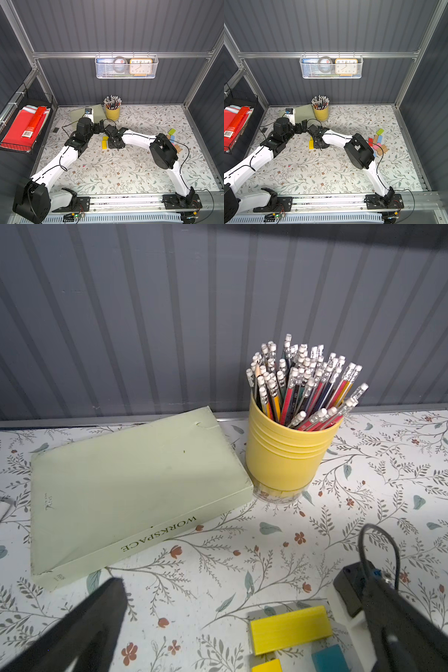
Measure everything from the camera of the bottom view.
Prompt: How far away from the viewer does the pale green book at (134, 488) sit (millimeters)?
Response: 340

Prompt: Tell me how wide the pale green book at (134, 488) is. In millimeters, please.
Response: 179

